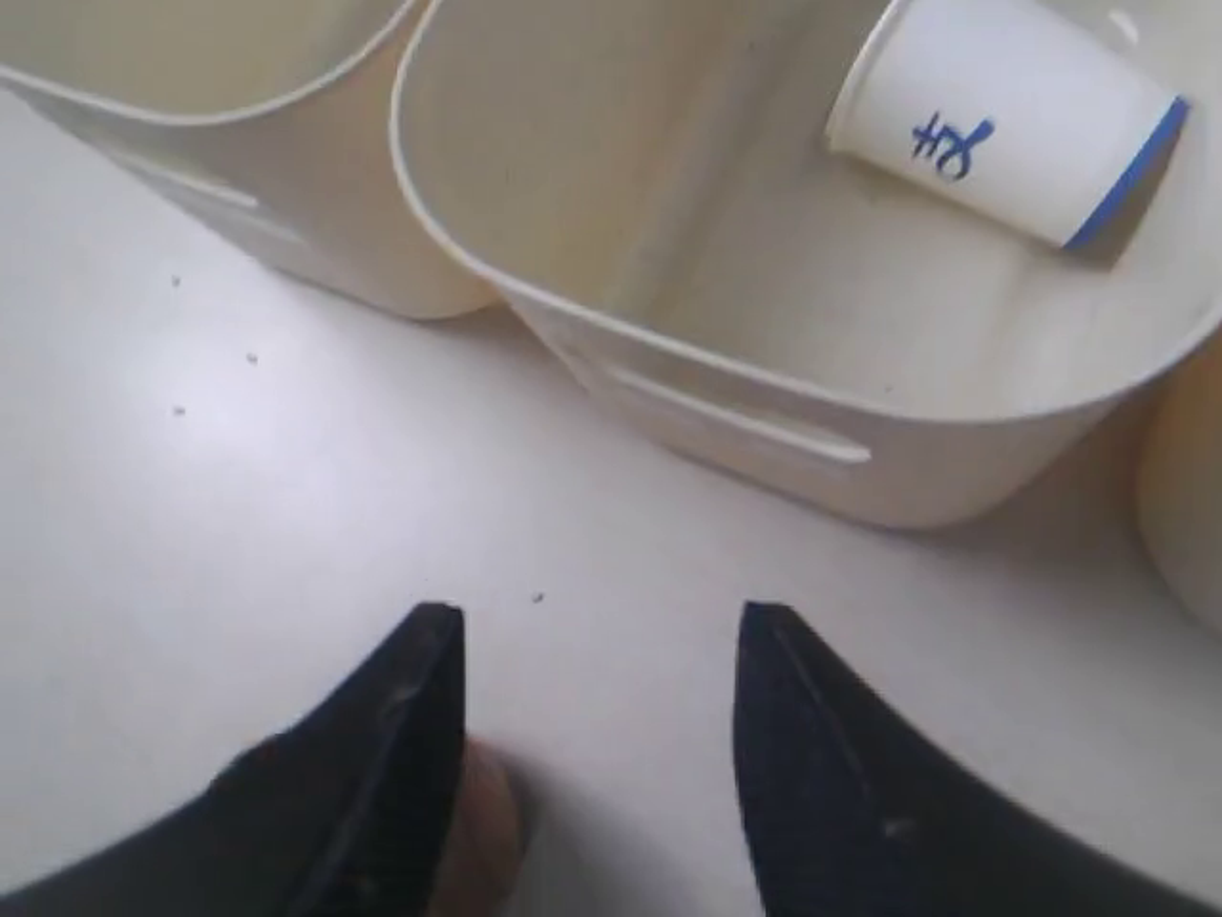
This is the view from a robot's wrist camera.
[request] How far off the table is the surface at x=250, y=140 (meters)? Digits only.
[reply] 0.14
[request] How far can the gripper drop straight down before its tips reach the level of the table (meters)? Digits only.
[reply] 0.18
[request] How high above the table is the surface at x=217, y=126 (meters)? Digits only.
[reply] 0.14
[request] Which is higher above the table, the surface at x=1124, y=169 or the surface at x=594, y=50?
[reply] surface at x=594, y=50
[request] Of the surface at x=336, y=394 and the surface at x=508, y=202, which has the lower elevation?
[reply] surface at x=336, y=394
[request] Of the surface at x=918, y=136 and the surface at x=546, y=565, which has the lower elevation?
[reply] surface at x=546, y=565
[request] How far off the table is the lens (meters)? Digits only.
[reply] 0.30
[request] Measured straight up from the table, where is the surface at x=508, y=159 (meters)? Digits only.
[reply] 0.10
